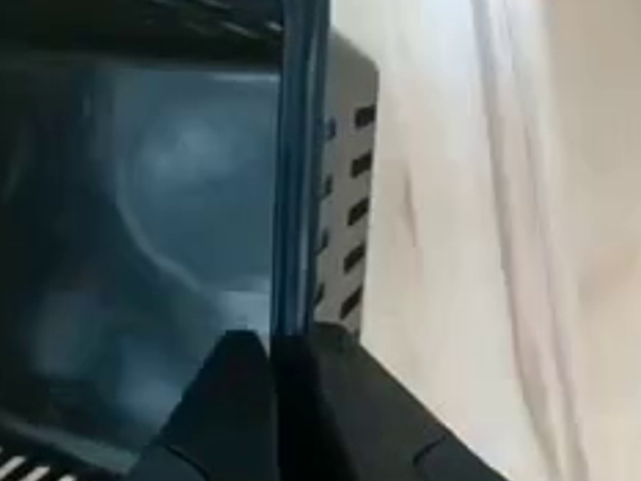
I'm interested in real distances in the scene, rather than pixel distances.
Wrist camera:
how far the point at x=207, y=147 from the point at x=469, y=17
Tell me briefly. They're about 14.1 cm apart.
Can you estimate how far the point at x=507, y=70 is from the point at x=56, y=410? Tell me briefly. That's roughly 17.5 cm.
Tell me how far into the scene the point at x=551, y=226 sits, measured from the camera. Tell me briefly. 29.0 cm, roughly.
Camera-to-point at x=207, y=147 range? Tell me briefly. Around 17.1 cm.
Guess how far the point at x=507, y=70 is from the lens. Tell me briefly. 28.5 cm from the camera.
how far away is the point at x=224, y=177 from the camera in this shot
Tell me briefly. I'd say 17.1 cm.
